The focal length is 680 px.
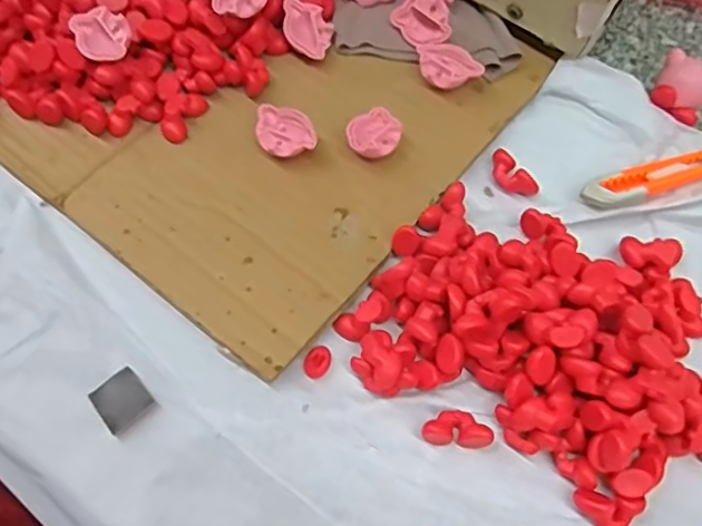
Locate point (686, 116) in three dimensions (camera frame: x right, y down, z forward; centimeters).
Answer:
(19.4, -8.5, 39.0)

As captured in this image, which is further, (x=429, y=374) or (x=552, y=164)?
(x=552, y=164)

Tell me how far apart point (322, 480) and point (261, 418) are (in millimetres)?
40

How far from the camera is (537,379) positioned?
0.30 metres

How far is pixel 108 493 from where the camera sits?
0.993 feet

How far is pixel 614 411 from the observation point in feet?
0.97

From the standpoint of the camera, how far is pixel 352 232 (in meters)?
0.35

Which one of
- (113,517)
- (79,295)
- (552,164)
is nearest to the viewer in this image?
(113,517)

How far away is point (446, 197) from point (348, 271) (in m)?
0.07

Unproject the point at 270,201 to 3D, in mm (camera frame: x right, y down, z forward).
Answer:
(-43, -33, 360)

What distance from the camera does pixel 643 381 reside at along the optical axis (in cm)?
29.0

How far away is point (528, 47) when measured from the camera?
400 millimetres

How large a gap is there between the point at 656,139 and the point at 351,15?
0.630 ft

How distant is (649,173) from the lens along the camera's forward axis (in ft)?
1.20

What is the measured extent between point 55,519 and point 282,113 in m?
0.23

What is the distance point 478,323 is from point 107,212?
20.0 centimetres

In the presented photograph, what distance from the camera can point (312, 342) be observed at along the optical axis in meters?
0.33

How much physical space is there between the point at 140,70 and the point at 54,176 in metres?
0.07

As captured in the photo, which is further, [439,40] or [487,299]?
[439,40]

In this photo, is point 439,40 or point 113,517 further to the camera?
point 439,40

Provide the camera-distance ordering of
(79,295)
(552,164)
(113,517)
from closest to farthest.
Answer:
(113,517)
(79,295)
(552,164)

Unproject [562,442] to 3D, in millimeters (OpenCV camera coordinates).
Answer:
(96, 82, 307)

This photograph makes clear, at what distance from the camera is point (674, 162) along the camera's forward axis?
37.1cm
